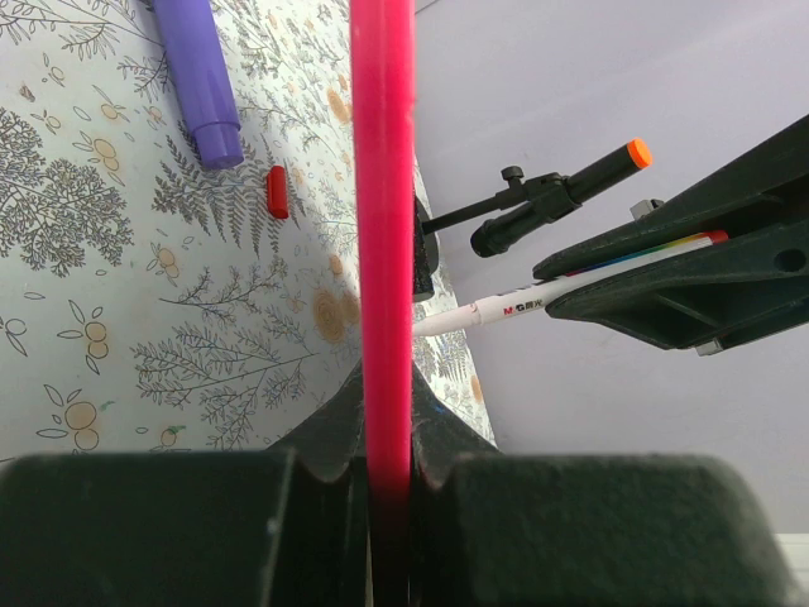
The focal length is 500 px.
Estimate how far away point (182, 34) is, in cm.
28.9
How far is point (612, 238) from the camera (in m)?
0.184
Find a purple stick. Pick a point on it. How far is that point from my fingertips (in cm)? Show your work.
Where the fingertips would meet: pixel (390, 368), depth ≈ 14.9 cm
Purple stick: pixel (183, 19), depth ≈ 28.9 cm
Forward = object depth - fingertip depth = 28.9 - 14.9 = 14.0 cm
Right of the fingertips ≈ -12.3 cm
Down from the fingertips ≈ -18.8 cm
Total distance = √(forward² + right² + down²) = √(14.0² + (-12.3)² + (-18.8)²) = 26.5 cm
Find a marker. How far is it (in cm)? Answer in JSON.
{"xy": [529, 297], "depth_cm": 18.8}
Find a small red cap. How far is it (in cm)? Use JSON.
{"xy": [276, 177], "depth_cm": 36.7}
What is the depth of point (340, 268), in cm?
43.6
